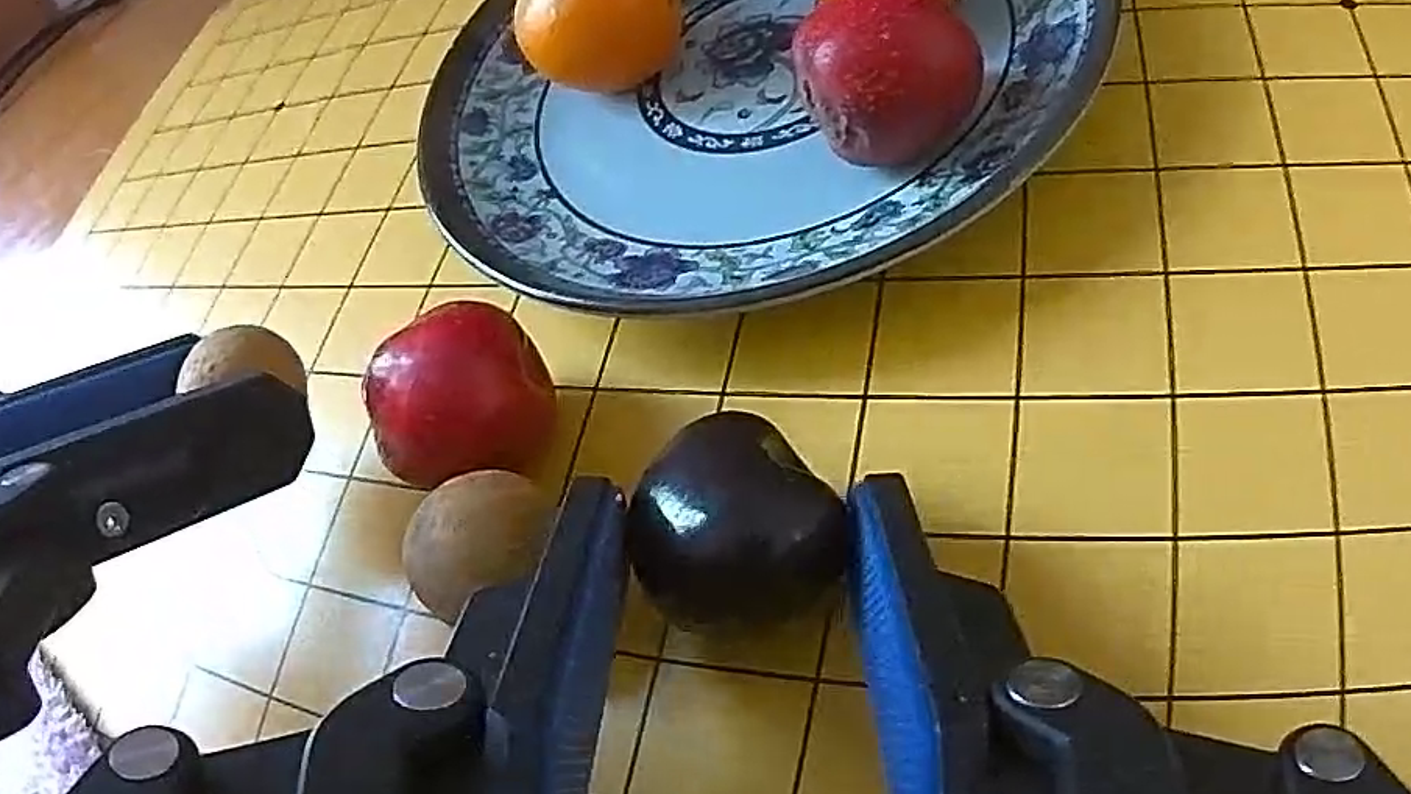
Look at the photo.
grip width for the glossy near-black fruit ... 2.6 cm
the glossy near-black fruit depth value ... 11.2 cm
